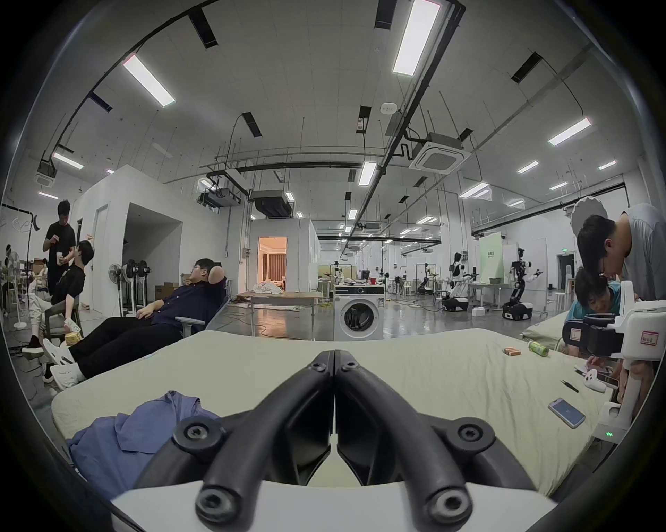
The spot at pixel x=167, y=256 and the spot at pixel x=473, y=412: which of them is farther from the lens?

spot at pixel x=167, y=256

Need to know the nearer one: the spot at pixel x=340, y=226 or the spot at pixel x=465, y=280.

spot at pixel x=465, y=280

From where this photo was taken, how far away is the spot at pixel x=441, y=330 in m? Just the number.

3.10

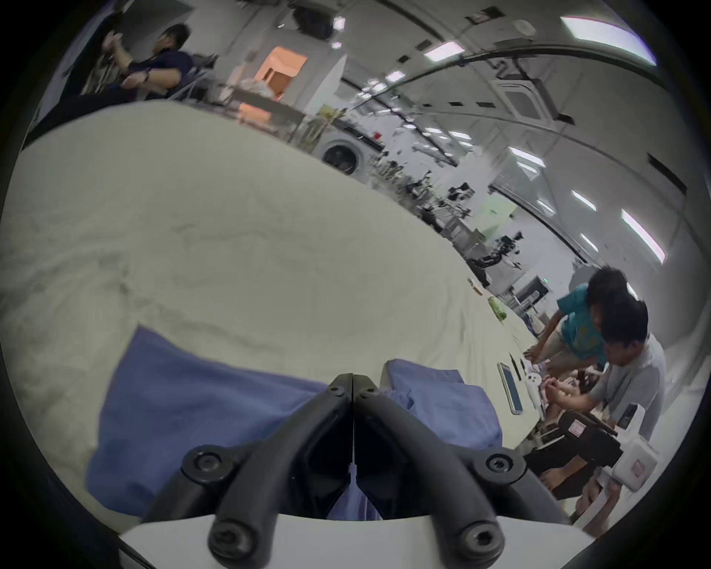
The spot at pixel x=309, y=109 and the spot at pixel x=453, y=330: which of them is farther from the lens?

spot at pixel x=309, y=109

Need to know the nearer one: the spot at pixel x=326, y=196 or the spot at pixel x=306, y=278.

spot at pixel x=306, y=278

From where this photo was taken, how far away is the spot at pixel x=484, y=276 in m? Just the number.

3.87

